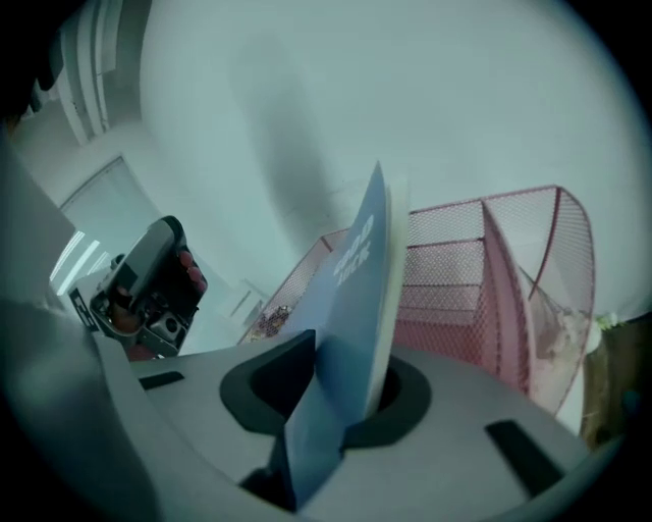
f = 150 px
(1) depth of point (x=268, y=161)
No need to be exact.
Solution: 458 millimeters.
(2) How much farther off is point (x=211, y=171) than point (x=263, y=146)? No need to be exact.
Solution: 163 millimeters.
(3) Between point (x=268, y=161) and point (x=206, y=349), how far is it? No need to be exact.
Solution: 1310 millimeters.
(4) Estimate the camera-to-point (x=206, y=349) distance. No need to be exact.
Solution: 889 millimeters.
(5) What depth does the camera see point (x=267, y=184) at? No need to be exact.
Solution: 529 millimeters.
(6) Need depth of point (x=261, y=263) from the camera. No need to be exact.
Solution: 915 millimeters.
